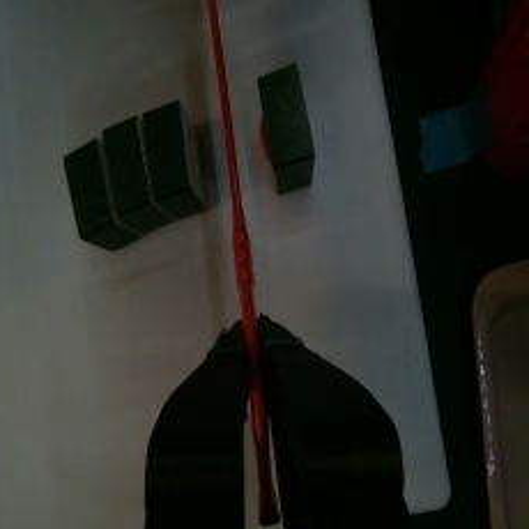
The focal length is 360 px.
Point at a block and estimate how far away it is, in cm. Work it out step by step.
Pixel: (286, 120)
Opposite edges: (268, 132), (309, 125)
Apparent size = √((309 - 268)² + (132 - 125)²) = 42 px
Real size ≈ 1.9 cm
Distance = focal length × real size / apparent size = 360 × 1.9 / 42 = 16.3 cm
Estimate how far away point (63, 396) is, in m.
0.226
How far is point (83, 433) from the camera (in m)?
0.222
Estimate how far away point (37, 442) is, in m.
0.227
